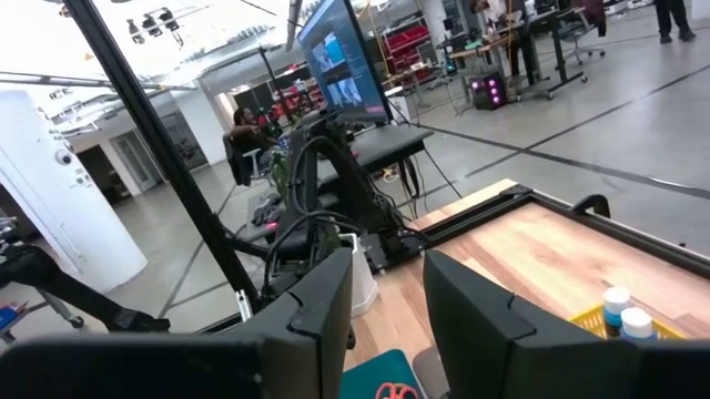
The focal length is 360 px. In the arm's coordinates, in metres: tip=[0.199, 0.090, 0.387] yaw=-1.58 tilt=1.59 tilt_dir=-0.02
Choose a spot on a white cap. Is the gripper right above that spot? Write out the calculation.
White cap: pixel (637, 323)
Where the gripper would land: below the picture
Offset right in the picture: about 0.200 m
Offset up in the picture: about 0.233 m
Picture right, in the arm's axes = (cos(yaw), sin(yaw)) = (cos(-1.58), sin(-1.58)) = (-0.009, -1.000)
Picture up, in the arm's axes = (-sin(yaw), cos(yaw)) = (1.000, -0.009)
Move = offset right * picture right + offset up * picture up = 0.200 * (-0.009, -1.000) + 0.233 * (1.000, -0.009) = (0.231, -0.202) m
New position = tip + move = (0.199, 0.090) + (0.231, -0.202) = (0.430, -0.112) m
Length of the move = sqrt(0.231^2 + (-0.202)^2) = 0.307 m
Lined up (within 0.02 m)? 0.307 >= 0.02, so no
